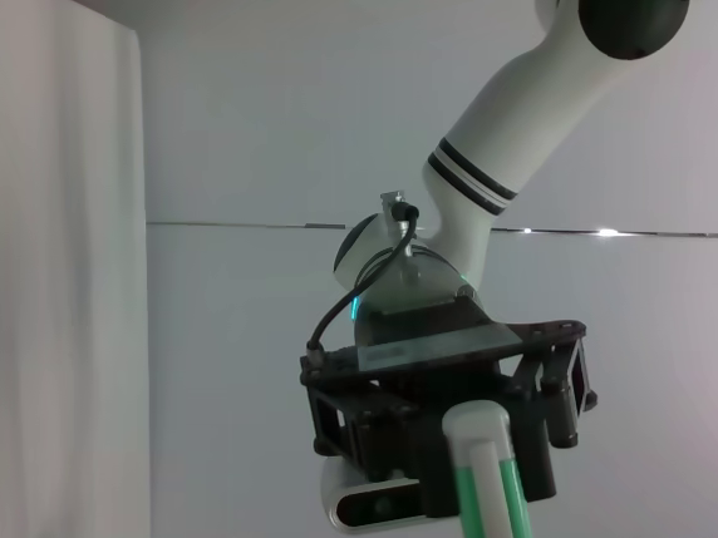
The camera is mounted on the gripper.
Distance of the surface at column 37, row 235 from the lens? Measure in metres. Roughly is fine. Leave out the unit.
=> 0.41
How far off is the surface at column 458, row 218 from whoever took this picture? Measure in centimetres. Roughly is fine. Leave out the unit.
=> 46
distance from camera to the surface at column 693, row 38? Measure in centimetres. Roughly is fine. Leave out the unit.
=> 84
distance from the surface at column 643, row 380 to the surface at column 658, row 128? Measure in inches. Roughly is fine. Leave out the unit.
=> 12
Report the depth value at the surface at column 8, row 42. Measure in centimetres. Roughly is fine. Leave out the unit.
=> 36
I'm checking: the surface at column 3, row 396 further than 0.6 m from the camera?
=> no
